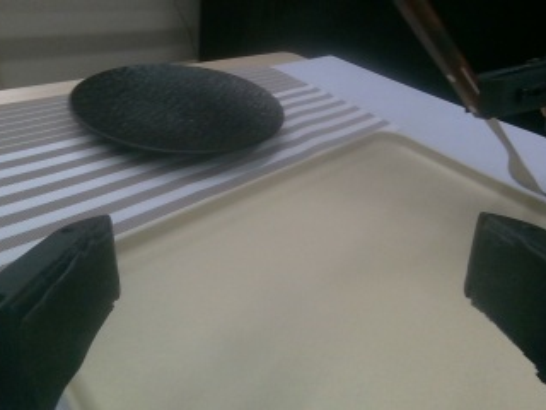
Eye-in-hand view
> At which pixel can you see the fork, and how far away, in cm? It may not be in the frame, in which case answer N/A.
(519, 168), 42 centimeters
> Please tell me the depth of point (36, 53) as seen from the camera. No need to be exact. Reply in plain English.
About 129 centimeters from the camera.
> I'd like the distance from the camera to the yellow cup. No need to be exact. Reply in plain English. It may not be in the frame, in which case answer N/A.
N/A
